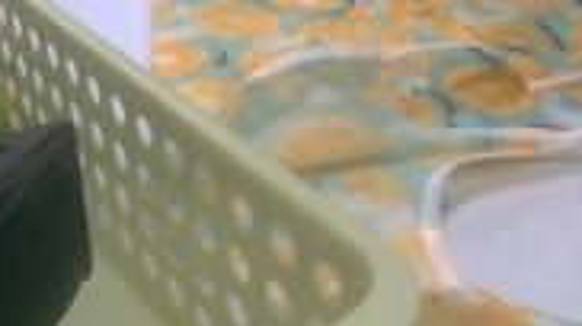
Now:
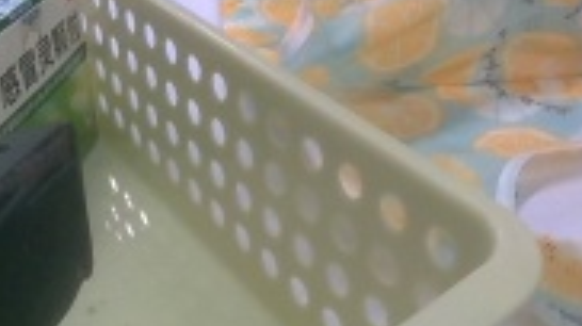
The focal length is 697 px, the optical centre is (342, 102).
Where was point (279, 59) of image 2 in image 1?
[205, 75]
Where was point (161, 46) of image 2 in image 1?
[63, 66]
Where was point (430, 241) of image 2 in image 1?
[317, 276]
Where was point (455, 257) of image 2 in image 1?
[340, 293]
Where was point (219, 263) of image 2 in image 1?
[129, 290]
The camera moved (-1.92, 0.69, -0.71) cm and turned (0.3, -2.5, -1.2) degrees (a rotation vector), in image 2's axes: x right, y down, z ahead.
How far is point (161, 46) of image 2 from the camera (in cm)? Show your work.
Same point in image 1: (63, 66)
Lens distortion: small
With the camera's turn undone = (63, 66) rotated by (-0.3, 2.5, 1.2) degrees = (99, 65)
Disparity in x = 99 - 161 = -62 px
Pixels from centre = 99 - 342 = -243 px
Depth = (focal length * move right - pixels from centre * move ahead) / disparity = (697 * (-1.92) - (-243) * (-0.71)) / (-62) = (-1338.24 - 172.53) / (-62) = -1510.77 / (-62) = 24.4 cm
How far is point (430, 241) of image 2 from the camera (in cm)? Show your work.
Same point in image 1: (317, 276)
Lens distortion: small
With the camera's turn undone = (317, 276) rotated by (-0.3, 2.5, 1.2) degrees = (344, 280)
Disparity in x = 344 - 430 = -86 px
Pixels from centre = 344 - 342 = 2 px
Depth = (focal length * move right - pixels from centre * move ahead) / disparity = (697 * (-1.92) - 2 * (-0.71)) / (-86) = (-1338.24 - (-1.42)) / (-86) = -1336.82 / (-86) = 15.5 cm
